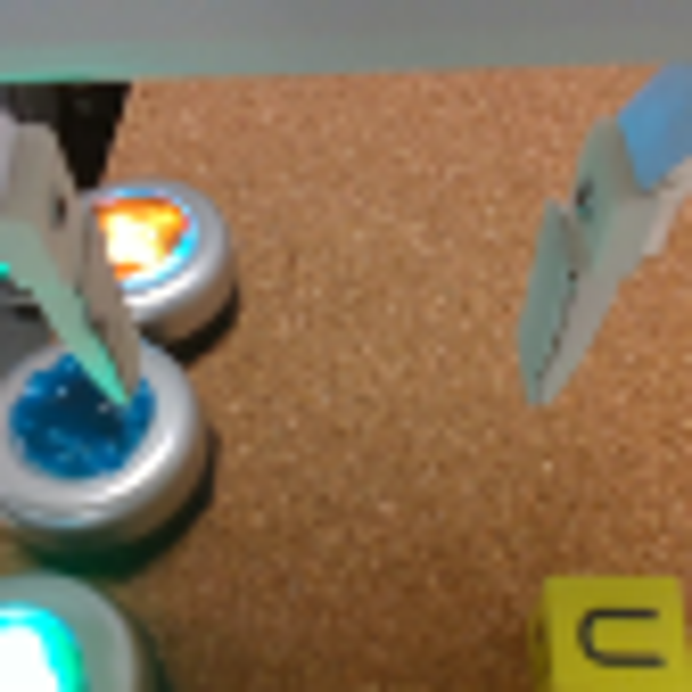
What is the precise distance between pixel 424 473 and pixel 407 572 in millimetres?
35

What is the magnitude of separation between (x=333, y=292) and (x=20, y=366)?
0.385ft

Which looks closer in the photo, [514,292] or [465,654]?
[465,654]

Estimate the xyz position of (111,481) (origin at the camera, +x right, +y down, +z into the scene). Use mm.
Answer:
(-69, 38, 247)

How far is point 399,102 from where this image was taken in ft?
1.31

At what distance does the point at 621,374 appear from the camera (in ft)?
1.01

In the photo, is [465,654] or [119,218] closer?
[465,654]

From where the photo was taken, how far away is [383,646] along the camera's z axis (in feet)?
0.84

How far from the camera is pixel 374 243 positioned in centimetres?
35.0

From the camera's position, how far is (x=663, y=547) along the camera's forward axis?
0.888 ft

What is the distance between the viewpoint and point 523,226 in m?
0.35

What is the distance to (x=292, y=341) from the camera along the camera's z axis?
0.32 metres

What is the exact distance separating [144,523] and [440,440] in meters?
0.10

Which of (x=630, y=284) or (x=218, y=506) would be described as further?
(x=630, y=284)

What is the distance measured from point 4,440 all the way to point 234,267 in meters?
0.10

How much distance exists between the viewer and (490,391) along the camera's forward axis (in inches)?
12.06

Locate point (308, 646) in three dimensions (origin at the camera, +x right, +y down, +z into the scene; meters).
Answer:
(-0.013, 0.089, 0.257)

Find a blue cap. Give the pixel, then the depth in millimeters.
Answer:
(86, 424), 252 millimeters
